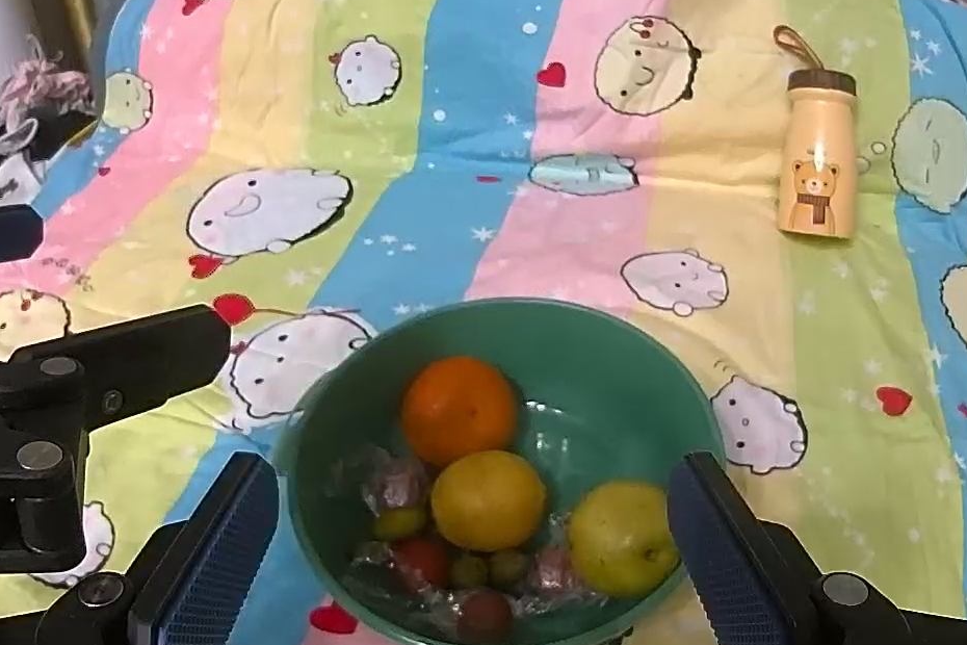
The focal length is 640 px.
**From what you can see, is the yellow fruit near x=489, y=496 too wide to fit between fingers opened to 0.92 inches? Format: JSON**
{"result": true}

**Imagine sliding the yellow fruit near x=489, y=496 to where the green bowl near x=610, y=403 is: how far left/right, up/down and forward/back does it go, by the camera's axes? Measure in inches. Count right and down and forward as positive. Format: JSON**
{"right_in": 2.8, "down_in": -1.4, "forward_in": 2.2}

